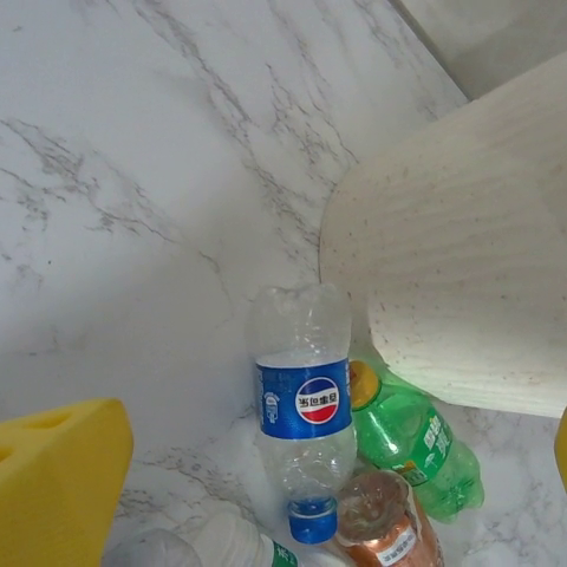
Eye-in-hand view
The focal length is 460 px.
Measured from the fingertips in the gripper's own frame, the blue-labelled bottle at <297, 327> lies 2.7 cm left, 7.9 cm down and 14.7 cm forward.
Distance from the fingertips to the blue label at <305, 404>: 17.1 cm.
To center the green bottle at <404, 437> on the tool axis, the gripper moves 4.2 cm right and 17.8 cm down.
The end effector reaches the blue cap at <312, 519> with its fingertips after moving 1.9 cm left, 19.0 cm down and 10.3 cm forward.
